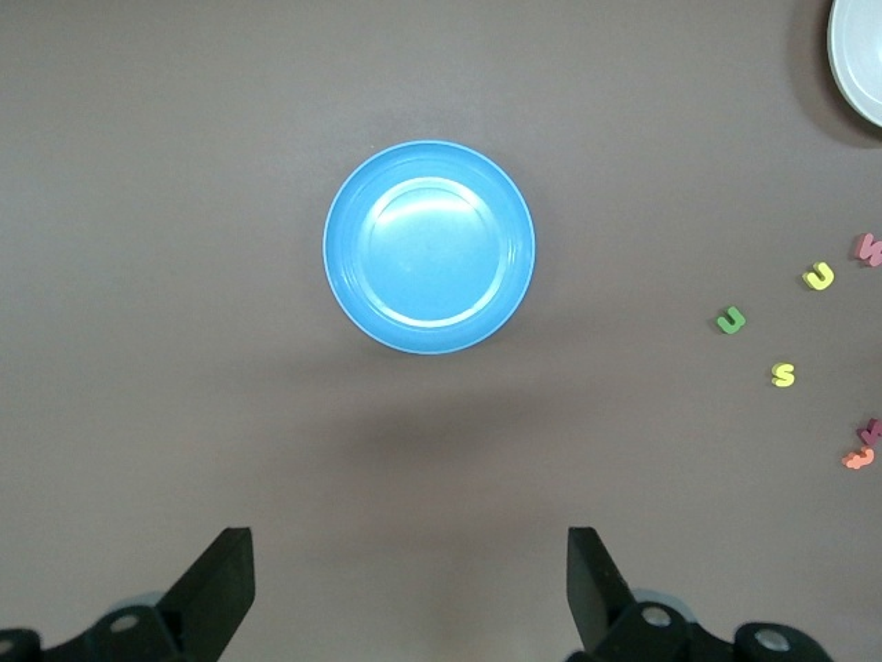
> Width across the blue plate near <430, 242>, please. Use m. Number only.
0.196
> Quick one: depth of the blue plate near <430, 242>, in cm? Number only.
51.3
